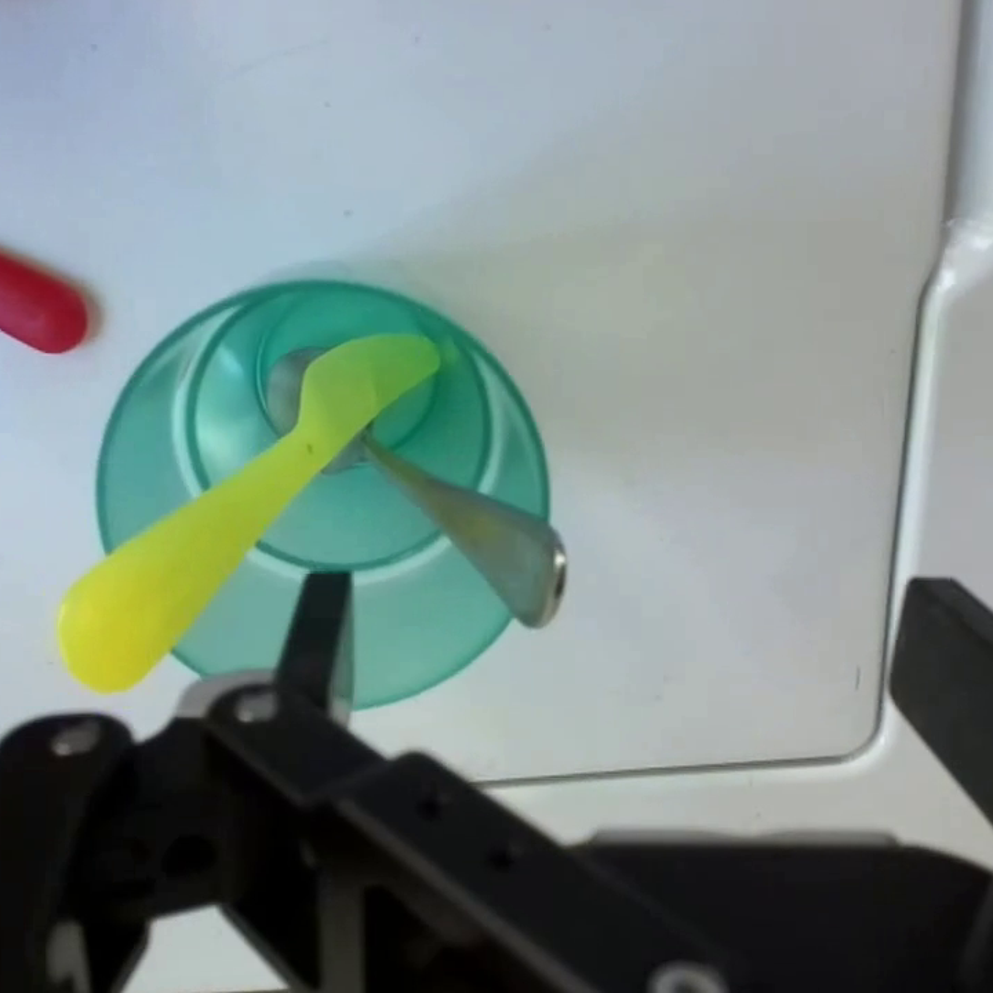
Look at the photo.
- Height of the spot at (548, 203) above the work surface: 0 millimetres
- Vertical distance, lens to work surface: 328 millimetres
